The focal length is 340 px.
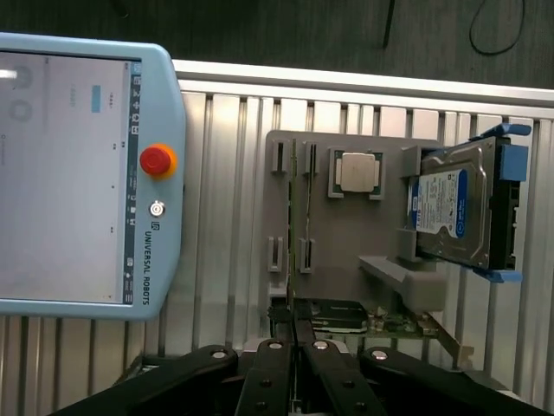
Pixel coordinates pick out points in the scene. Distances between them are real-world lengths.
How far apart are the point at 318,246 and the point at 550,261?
292 mm

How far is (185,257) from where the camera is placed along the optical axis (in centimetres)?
40.0

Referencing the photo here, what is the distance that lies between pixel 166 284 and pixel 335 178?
22.1cm

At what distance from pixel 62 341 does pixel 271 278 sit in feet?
0.844

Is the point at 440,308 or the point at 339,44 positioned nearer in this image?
the point at 440,308

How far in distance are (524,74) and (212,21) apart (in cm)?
120.0

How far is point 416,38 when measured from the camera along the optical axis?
4.178 feet

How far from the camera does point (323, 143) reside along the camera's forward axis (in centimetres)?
39.6

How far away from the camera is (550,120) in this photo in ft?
1.367

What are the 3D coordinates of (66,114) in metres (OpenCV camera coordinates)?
(-0.223, -0.103, 0.358)

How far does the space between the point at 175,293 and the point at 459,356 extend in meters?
0.297

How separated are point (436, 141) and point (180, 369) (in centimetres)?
40.2

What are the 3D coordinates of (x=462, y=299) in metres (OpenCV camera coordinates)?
(0.229, 0.107, 0.415)

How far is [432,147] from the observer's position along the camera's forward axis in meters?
0.363

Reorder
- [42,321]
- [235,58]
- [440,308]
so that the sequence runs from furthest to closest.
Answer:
[235,58] > [42,321] > [440,308]

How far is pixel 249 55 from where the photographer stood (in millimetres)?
1238

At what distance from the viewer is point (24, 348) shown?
15.48 inches

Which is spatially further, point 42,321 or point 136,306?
point 42,321

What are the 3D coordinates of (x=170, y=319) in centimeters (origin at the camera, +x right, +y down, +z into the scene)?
(-12.4, 12.6, 39.9)

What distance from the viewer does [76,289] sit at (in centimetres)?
36.8

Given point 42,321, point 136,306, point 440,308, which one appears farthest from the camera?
point 42,321

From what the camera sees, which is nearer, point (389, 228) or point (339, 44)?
point (389, 228)

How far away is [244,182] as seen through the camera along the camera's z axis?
40.2cm
